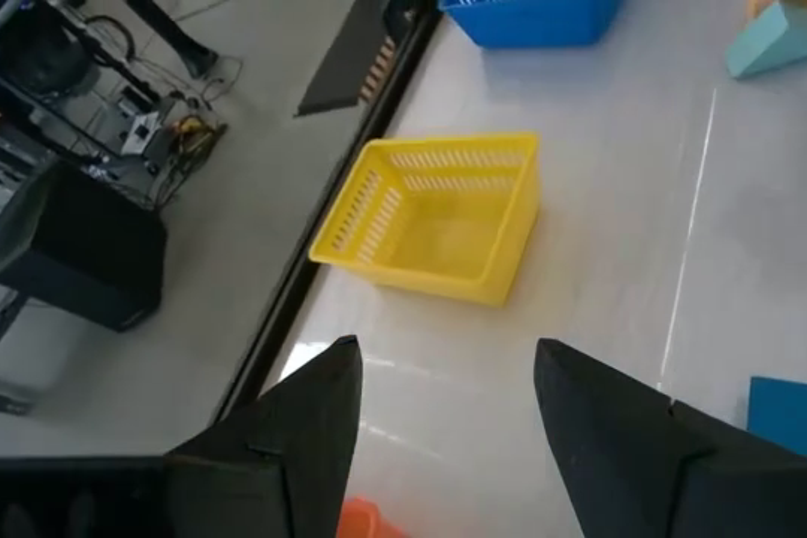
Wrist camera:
The blue block at pixel (792,35) is how far from the camera? Round it. I'd say 0.28 m.
I'm trying to aim at the blue block at pixel (792,35) — tell me the sideways and up/down shift. Round it. Move the gripper 0.22 m right and 0.09 m up.
